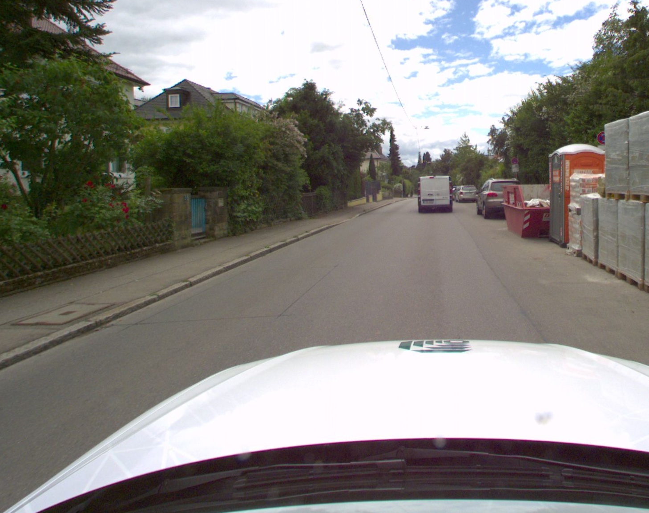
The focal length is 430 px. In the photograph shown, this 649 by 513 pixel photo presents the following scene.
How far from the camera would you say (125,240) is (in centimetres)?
960

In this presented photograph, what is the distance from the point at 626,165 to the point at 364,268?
15.2ft

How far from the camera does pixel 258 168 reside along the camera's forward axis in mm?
15983

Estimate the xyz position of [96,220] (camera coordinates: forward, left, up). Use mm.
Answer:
(9242, 4052, 753)

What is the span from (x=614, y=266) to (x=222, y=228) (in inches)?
397

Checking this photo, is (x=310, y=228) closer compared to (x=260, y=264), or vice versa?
(x=260, y=264)

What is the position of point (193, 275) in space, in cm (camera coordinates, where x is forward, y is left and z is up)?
(837, 214, -25)

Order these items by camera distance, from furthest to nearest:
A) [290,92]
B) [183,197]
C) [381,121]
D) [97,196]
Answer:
[381,121], [290,92], [183,197], [97,196]

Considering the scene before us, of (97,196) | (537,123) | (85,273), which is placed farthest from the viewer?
(537,123)

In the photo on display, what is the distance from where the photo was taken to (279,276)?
8.09 m

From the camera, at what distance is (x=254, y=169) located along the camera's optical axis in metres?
14.2

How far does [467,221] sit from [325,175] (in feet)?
31.9

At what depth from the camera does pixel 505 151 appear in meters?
29.3

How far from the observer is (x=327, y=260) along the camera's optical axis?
30.0ft

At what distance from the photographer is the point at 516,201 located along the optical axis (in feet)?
36.3

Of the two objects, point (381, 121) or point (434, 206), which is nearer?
point (434, 206)

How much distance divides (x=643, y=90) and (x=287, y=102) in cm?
1827

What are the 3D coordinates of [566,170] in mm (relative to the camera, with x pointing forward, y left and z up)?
(8621, -5387, 1812)

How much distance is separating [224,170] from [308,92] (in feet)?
45.0

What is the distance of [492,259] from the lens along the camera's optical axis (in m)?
7.98

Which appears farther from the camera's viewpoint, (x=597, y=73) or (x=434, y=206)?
(x=434, y=206)

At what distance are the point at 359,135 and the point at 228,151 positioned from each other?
1655cm

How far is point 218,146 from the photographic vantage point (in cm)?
1265
